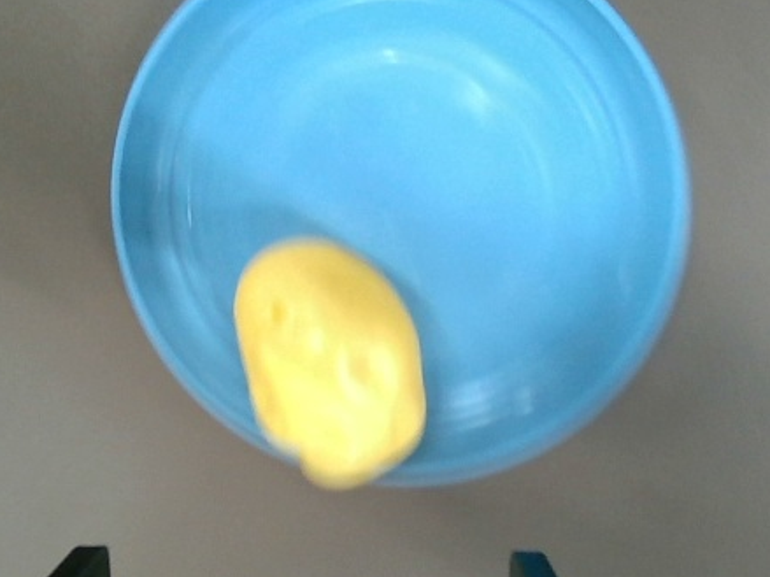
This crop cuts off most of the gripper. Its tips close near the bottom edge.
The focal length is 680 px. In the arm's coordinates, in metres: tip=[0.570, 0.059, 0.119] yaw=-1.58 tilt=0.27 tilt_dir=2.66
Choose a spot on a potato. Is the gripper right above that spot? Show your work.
Potato: pixel (330, 358)
Where the gripper would land: (353, 418)
Gap right in the picture: about -0.008 m
Gap up in the picture: about 0.021 m
Picture right, in the arm's axes = (cos(yaw), sin(yaw)) = (cos(-1.58), sin(-1.58)) = (-0.009, -1.000)
Picture up, in the arm's axes = (-sin(yaw), cos(yaw)) = (1.000, -0.009)
Move = gap right * picture right + gap up * picture up = -0.008 * (-0.009, -1.000) + 0.021 * (1.000, -0.009) = (0.021, 0.008) m
Goal = tip + move = (0.570, 0.059) + (0.021, 0.008) = (0.591, 0.067) m
Distance to move = sqrt(0.021^2 + 0.008^2) = 0.022 m
Lined up (within 0.02 m)? 0.022 >= 0.02, so no
